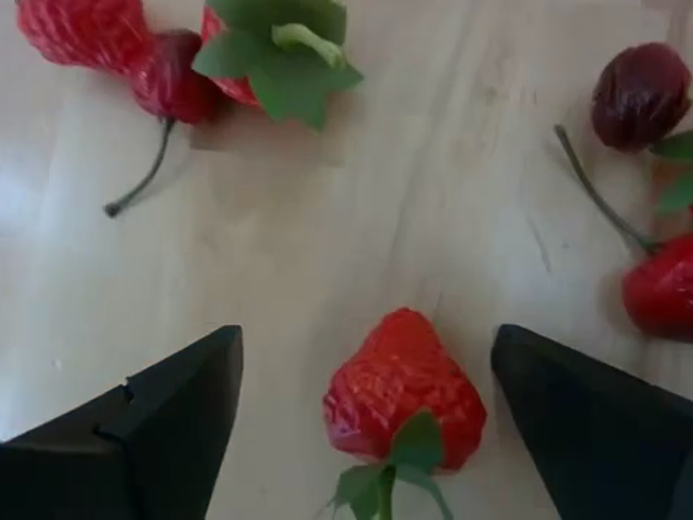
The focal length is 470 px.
(1) Estimate the distance between the camera and the spot at (305, 444).
Solution: About 0.118 meters from the camera.
(2) please estimate depth for the spot at (560, 280)
Solution: It's roughly 0.110 meters from the lens.
(3) Do you think the spot at (679, 350) or the spot at (159, 304) is closer to the camera?
Solution: Looks like the spot at (679, 350).
(4) The spot at (464, 119) — depth?
Solution: It's roughly 0.116 meters from the lens.
(5) Tell me how far into the scene the spot at (312, 470) sits, measured from the camera.
Solution: I'd estimate 0.117 meters.
(6) What's the distance to the spot at (243, 499) from the camera position?
Solution: Estimated at 0.119 meters.
(7) Work out how far the spot at (243, 499) is from the spot at (464, 119).
Solution: ~0.112 meters
(8) What is the direct line distance between the spot at (560, 280) and the spot at (679, 350)?
Solution: They're about 0.029 meters apart.
